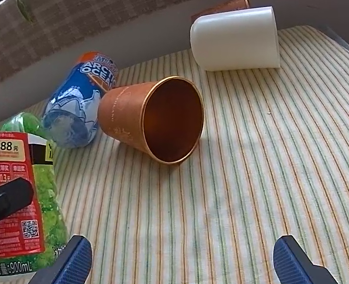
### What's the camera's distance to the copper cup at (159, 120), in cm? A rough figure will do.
27 cm.

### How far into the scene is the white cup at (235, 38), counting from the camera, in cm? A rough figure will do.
27 cm.

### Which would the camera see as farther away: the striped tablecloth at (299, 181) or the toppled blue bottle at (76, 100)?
The toppled blue bottle.

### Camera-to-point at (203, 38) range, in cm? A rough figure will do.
29 cm.

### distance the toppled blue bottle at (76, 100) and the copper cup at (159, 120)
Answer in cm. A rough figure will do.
9 cm.

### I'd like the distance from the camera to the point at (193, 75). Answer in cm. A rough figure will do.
34 cm.

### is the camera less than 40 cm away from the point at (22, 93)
No.

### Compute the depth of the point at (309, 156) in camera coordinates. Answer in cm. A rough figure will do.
20 cm.

